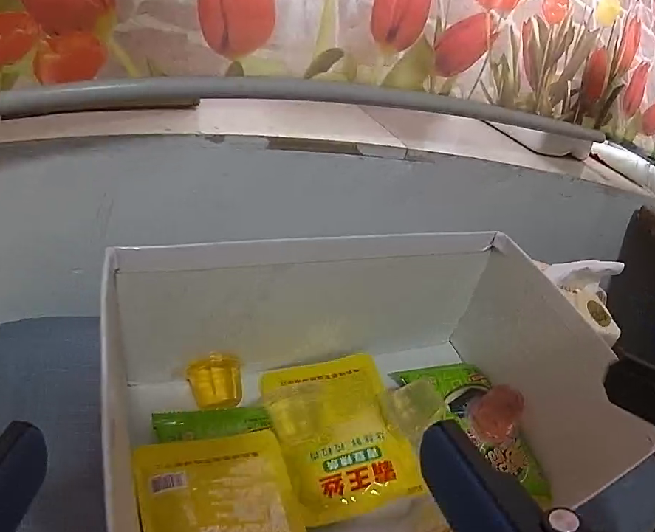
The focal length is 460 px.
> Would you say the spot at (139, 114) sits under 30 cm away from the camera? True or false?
False.
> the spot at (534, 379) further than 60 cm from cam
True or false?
False.
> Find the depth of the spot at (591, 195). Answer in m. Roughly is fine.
0.57 m.
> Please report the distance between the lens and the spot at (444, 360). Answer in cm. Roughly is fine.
39 cm.
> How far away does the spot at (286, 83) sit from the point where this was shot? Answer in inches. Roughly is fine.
14 in.
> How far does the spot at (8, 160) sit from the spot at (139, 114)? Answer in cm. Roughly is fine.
13 cm.
